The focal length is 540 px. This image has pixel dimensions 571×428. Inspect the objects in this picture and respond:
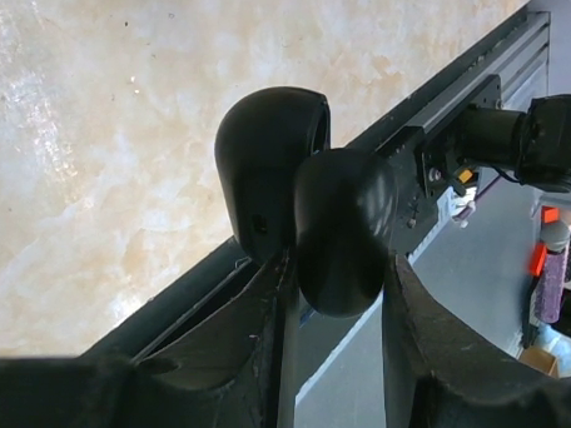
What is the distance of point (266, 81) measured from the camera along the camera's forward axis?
1.106 feet

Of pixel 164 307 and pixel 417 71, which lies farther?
pixel 417 71

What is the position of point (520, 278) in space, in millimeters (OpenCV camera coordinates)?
(392, 108, 871)

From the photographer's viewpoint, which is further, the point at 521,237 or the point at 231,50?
the point at 521,237

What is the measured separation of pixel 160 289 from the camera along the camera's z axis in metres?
0.310

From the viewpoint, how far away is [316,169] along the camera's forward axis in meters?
0.114

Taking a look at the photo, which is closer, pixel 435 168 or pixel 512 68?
pixel 435 168

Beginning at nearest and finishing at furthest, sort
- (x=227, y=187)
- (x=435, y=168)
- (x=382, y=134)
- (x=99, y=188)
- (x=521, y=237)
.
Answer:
1. (x=227, y=187)
2. (x=99, y=188)
3. (x=382, y=134)
4. (x=435, y=168)
5. (x=521, y=237)

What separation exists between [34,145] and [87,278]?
0.070 meters

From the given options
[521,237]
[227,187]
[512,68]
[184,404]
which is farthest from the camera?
[521,237]

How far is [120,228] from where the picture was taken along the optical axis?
11.10 inches

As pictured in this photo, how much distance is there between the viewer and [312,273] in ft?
0.418

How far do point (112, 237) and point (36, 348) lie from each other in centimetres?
6.0

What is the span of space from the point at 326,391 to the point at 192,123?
0.267 metres

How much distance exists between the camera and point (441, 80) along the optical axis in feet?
1.709

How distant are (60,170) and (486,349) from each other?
0.711ft

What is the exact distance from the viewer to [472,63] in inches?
22.60

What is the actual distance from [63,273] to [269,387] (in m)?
0.201

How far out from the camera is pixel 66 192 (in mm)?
256

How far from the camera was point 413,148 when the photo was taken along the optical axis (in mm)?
494

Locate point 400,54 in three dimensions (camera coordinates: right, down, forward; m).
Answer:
(0.098, -0.136, 0.449)

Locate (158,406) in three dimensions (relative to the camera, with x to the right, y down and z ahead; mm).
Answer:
(-10, 15, 45)

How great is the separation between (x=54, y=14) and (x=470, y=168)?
45.2 centimetres
